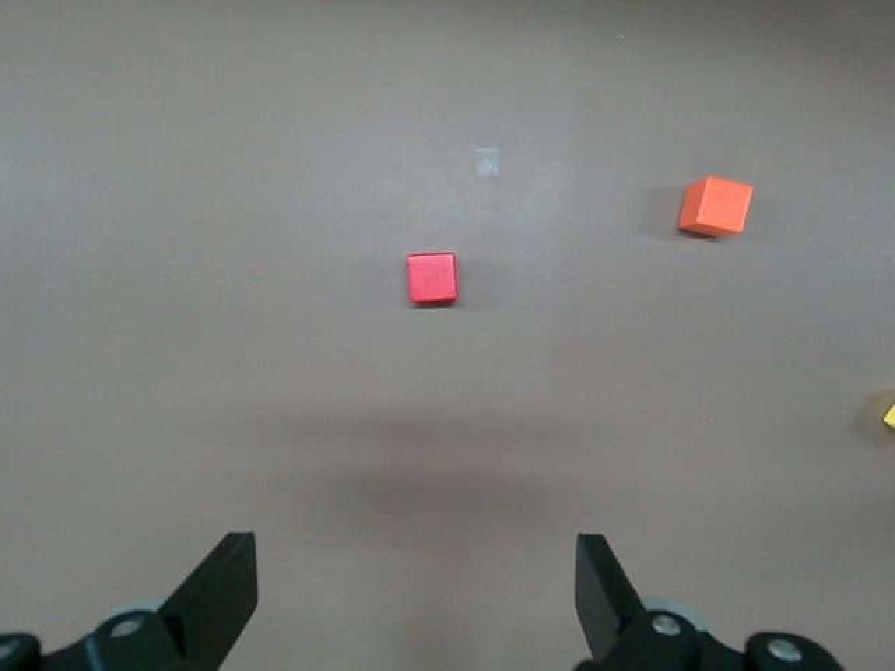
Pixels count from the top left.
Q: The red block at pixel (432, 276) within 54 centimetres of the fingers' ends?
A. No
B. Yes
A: B.
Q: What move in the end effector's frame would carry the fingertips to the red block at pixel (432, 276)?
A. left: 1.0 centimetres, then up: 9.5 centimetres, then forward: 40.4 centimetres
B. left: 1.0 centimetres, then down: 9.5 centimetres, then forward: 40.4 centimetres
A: A.
